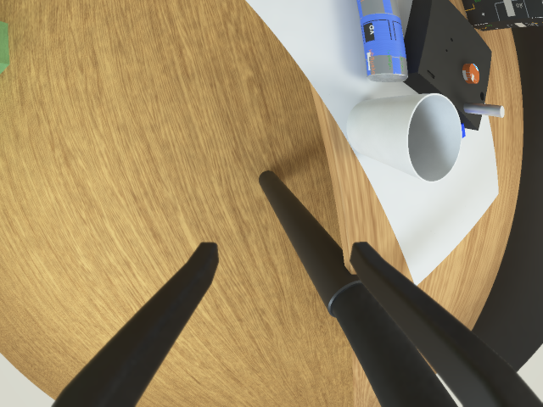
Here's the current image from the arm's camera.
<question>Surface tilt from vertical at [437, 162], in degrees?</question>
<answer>2 degrees</answer>
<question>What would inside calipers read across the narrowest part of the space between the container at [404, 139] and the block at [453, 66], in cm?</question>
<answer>4.8 cm</answer>
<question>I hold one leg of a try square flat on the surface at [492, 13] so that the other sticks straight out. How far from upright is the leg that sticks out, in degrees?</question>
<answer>90 degrees</answer>
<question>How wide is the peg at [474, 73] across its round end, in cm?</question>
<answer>3.2 cm</answer>
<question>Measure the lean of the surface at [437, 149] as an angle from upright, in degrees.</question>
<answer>2 degrees</answer>
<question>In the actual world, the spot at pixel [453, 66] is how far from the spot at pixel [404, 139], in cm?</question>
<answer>20.9 cm</answer>
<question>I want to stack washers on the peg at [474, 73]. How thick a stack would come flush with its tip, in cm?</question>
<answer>1.4 cm</answer>
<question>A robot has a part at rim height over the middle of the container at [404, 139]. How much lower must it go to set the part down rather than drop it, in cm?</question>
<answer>11.3 cm</answer>
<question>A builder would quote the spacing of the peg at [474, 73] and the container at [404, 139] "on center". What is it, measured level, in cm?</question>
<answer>19.3 cm</answer>
